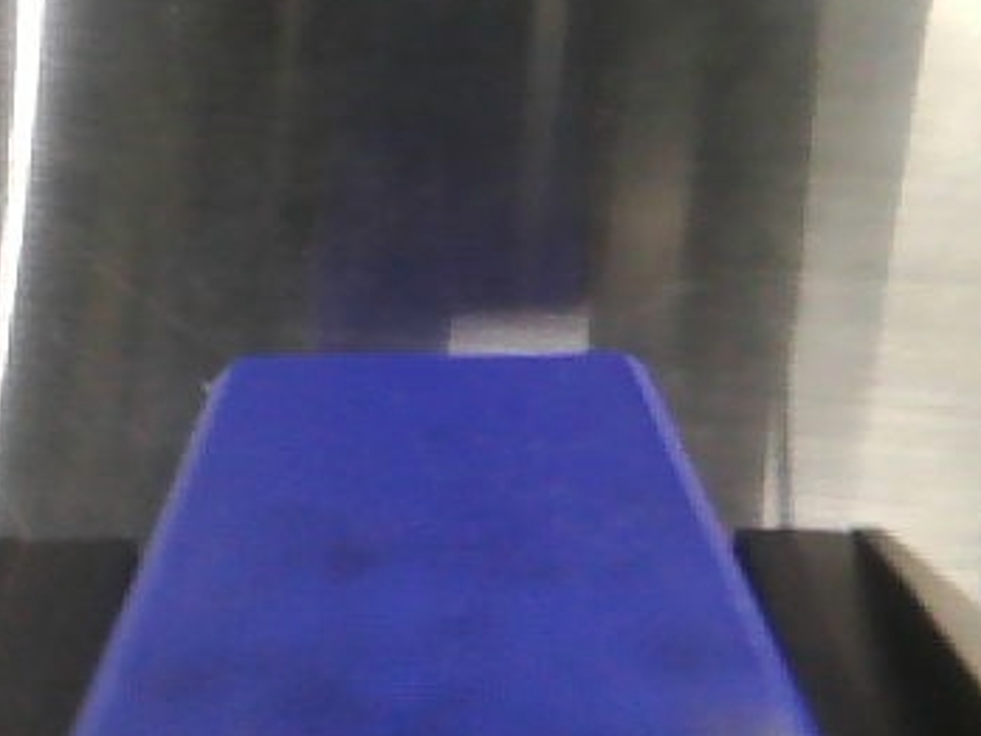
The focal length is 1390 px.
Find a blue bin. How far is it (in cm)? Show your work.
Pixel: (441, 706)
Endpoints: (102, 664), (782, 664)
Span in the image = 782 - 102 = 680 px
Physical span ≈ 3.7 cm
Distance = focal length × physical span / span in the image = 1390 × 3.7 / 680 = 7.6 cm
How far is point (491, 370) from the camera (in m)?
0.11
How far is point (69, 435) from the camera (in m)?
0.19
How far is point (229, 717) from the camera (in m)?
0.07
